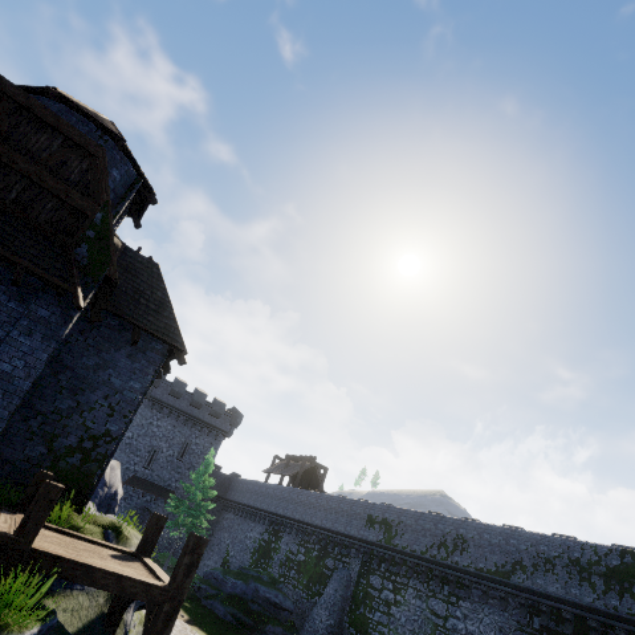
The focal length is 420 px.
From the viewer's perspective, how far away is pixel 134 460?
1639 inches

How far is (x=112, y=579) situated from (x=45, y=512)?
1732 mm

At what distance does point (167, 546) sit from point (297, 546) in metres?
16.2

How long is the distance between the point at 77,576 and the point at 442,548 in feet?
71.9

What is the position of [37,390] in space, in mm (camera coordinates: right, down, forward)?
(-8217, 2181, 11990)

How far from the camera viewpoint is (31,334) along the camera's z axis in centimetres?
971

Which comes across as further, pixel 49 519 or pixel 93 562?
pixel 49 519

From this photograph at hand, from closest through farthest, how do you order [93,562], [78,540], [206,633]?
[93,562] < [78,540] < [206,633]

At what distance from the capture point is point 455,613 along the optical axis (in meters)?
21.5

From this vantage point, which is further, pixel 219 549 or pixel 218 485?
pixel 218 485

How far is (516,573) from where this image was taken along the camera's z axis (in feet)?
65.4

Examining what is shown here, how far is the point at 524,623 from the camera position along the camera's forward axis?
18.9 meters

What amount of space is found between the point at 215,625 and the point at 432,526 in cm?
1441

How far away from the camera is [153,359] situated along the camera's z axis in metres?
14.1

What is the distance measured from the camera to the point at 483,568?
69.7 ft

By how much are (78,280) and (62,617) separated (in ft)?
24.7

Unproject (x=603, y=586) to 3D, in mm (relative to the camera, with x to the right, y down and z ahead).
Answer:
(11819, 11214, 17203)

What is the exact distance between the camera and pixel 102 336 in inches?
527

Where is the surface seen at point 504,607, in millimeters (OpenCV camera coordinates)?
(8969, 14061, 19756)

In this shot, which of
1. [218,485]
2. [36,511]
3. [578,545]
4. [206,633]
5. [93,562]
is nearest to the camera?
[36,511]

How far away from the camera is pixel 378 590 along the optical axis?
2573cm

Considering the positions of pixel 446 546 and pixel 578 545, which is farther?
pixel 446 546

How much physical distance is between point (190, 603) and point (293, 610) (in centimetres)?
711
